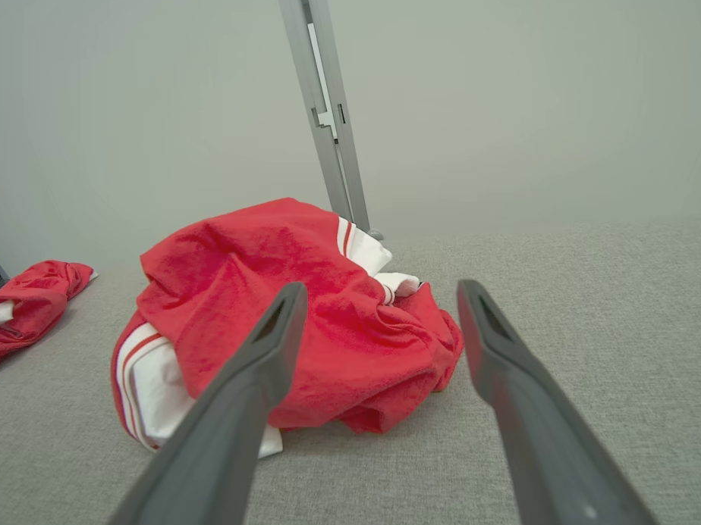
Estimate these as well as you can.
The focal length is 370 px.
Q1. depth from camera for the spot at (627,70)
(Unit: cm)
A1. about 57.6 cm

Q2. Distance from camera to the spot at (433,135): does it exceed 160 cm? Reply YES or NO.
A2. NO

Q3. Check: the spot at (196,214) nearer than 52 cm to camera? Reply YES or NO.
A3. NO

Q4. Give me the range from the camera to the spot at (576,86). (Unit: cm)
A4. about 60.2 cm

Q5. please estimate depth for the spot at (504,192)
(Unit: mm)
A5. about 714 mm

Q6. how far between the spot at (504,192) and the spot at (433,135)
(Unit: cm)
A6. about 17.7 cm

